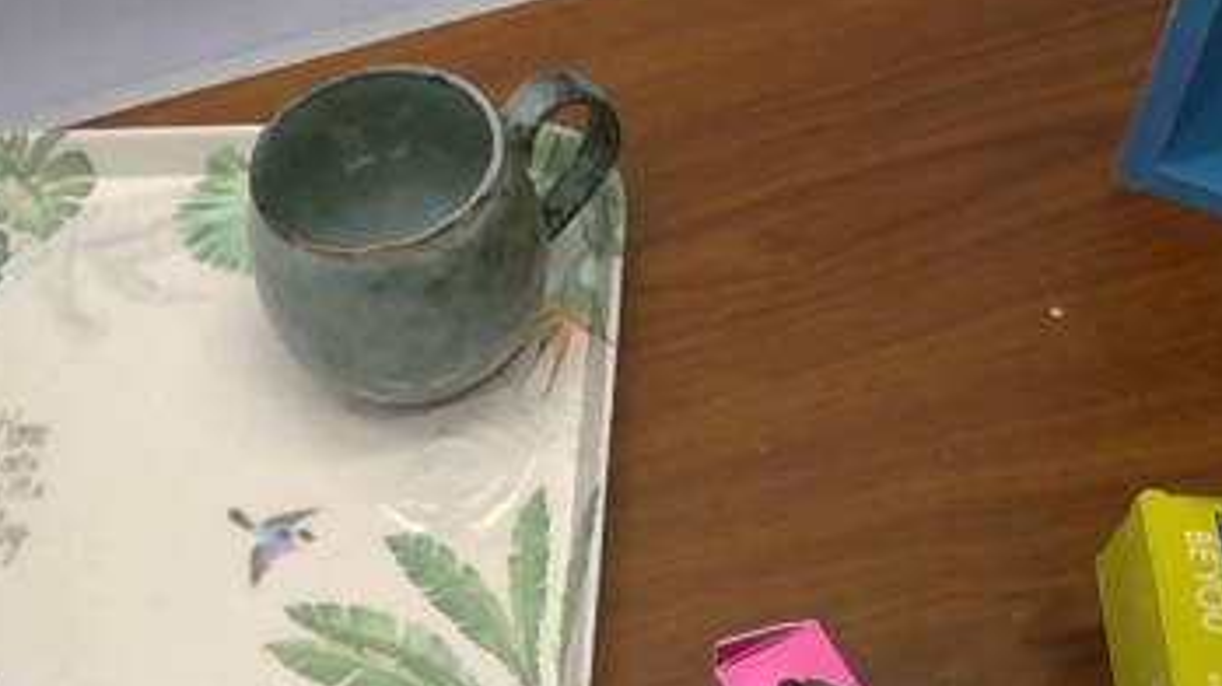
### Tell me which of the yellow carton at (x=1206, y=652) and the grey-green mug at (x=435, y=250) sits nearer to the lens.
the yellow carton

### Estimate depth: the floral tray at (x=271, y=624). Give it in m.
0.438 meters

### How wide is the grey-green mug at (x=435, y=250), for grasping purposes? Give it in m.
0.098 meters

